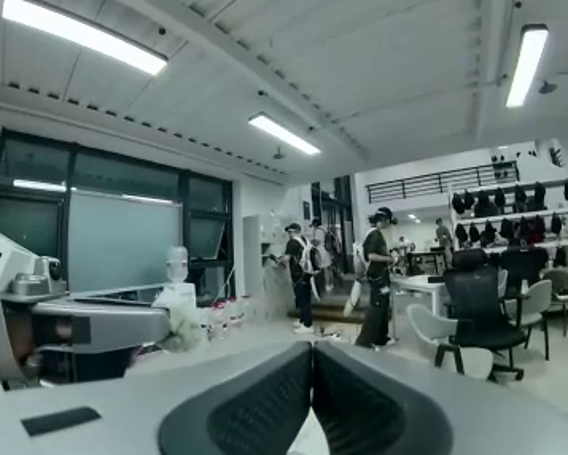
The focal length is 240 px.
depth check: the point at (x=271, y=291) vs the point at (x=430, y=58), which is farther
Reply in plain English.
the point at (x=271, y=291)

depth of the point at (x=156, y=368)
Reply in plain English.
I'd say 7.6 feet.

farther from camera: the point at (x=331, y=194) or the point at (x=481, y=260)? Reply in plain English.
The point at (x=331, y=194) is deeper.

